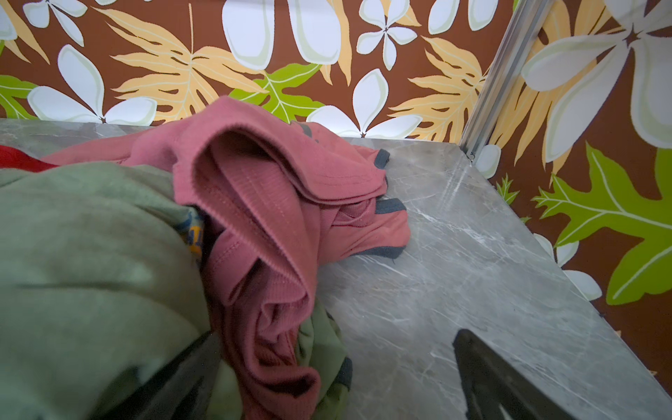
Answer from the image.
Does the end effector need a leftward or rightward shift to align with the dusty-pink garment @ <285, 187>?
left
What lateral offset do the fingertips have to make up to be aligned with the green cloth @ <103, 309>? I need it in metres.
left 0.053 metres
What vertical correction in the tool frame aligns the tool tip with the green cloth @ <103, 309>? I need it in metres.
up 0.043 metres
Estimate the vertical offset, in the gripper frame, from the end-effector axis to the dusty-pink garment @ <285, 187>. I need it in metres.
up 0.043 metres
